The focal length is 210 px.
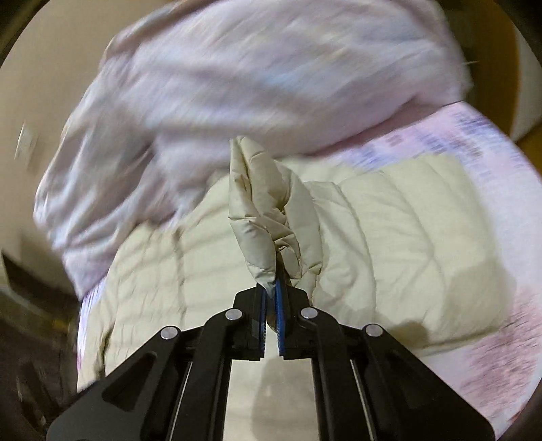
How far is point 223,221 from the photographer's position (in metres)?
0.310

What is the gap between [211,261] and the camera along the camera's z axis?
11.24 inches

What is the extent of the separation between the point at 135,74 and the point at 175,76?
0.318 feet

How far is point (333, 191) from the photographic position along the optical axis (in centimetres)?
22.8

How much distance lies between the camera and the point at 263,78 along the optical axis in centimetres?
23.4

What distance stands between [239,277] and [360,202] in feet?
0.554

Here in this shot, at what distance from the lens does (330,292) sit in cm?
16.3

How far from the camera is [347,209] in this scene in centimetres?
21.1

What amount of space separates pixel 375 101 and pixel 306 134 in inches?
4.82

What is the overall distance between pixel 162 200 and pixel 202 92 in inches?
9.49

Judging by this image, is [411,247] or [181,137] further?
[181,137]

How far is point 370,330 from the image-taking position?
0.214ft

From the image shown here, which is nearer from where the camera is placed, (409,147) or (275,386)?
(275,386)

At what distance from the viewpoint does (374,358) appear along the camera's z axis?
5.3 cm

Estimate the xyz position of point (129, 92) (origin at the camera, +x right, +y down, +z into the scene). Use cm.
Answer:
(-25.1, -23.1, 25.8)

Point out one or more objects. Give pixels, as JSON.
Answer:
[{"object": "pink flowered sheet", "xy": [503, 359]}]

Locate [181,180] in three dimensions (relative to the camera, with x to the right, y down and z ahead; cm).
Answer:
(-15.8, -7.4, 34.7)

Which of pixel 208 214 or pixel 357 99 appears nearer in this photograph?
pixel 357 99
